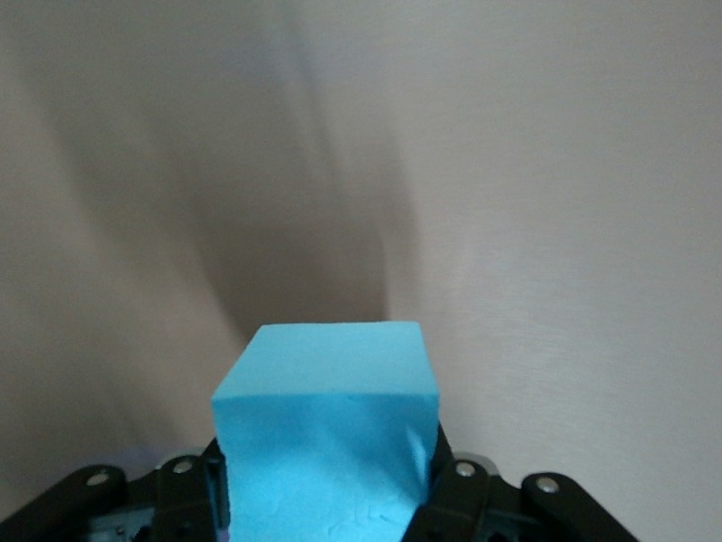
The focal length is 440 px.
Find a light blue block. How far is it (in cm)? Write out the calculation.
Location: (327, 407)
Edge pixels: (217, 431), (436, 431)
Apparent span = 436 - 217 = 219 px
True span ≈ 6.0 cm
Depth = focal length * true span / apparent span = 440 * 6.0 / 219 = 12.1 cm
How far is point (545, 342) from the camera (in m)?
0.202
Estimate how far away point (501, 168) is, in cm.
18.3
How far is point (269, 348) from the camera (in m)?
0.143
